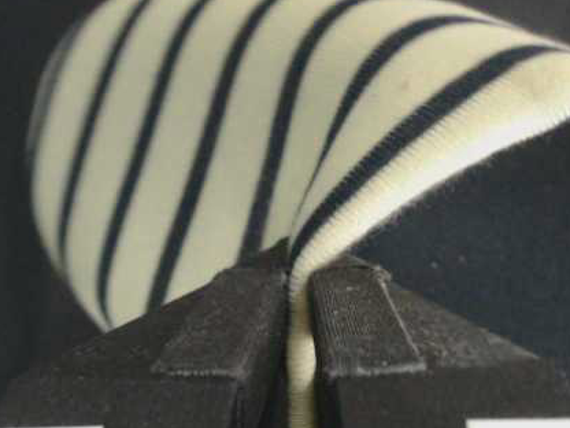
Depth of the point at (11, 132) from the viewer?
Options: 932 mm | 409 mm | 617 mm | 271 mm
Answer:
271 mm
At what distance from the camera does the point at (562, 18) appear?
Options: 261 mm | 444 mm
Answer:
261 mm
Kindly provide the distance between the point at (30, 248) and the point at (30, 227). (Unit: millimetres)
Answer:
7 mm
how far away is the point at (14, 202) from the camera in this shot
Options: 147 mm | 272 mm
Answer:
272 mm
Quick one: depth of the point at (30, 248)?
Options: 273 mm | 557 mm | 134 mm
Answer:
273 mm
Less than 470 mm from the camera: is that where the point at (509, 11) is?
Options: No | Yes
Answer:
Yes
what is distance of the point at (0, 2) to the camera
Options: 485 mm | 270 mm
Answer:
270 mm
